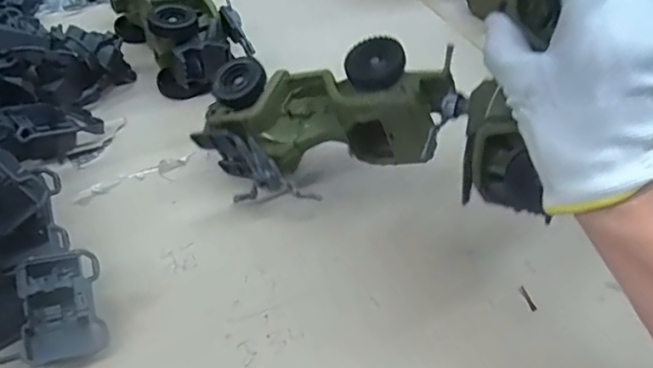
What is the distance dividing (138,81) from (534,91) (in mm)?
411

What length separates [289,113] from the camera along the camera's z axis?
46.0 centimetres

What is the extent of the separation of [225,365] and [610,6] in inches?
12.11

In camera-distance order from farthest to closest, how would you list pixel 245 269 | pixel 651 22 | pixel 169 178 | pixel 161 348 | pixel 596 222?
pixel 169 178 → pixel 245 269 → pixel 161 348 → pixel 596 222 → pixel 651 22

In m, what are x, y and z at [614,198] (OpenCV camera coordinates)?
(0.147, 0.007, 0.297)

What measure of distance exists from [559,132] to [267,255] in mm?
242

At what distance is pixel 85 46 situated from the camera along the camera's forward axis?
54.8cm

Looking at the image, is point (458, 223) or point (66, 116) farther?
point (66, 116)

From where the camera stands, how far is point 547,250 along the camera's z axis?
0.445 metres

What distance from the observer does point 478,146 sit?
0.367 meters

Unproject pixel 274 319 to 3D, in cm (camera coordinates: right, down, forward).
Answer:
(-3.7, 9.7, 41.5)

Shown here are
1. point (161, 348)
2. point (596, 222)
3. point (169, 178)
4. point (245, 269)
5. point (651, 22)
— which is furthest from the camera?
point (169, 178)

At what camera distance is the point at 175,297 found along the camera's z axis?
1.379 feet

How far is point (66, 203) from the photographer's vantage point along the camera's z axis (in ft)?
1.561

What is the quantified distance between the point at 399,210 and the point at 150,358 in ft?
0.722

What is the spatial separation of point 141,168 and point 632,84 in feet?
1.265

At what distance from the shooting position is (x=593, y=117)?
28.4cm

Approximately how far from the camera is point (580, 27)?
0.277 m

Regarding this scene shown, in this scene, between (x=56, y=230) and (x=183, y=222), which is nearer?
(x=56, y=230)

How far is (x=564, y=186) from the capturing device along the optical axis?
308 millimetres

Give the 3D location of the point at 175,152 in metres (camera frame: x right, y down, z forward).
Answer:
(-0.135, -0.028, 0.519)

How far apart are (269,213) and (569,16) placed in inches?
10.89

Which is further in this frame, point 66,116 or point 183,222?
point 66,116
